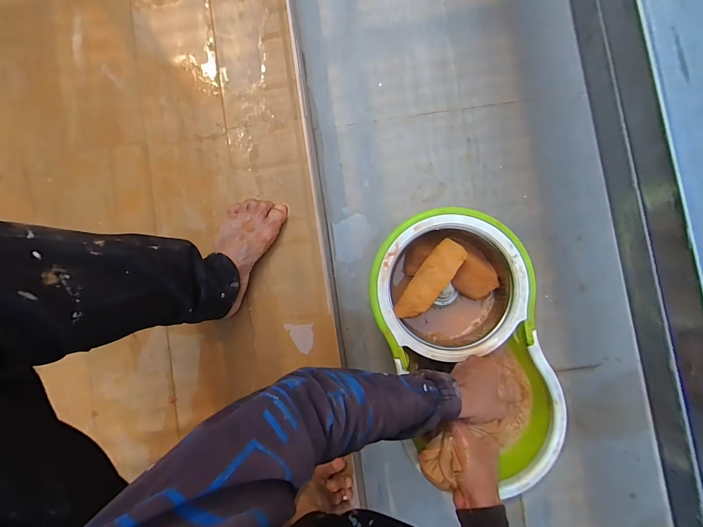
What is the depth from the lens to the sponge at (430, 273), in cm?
53.4
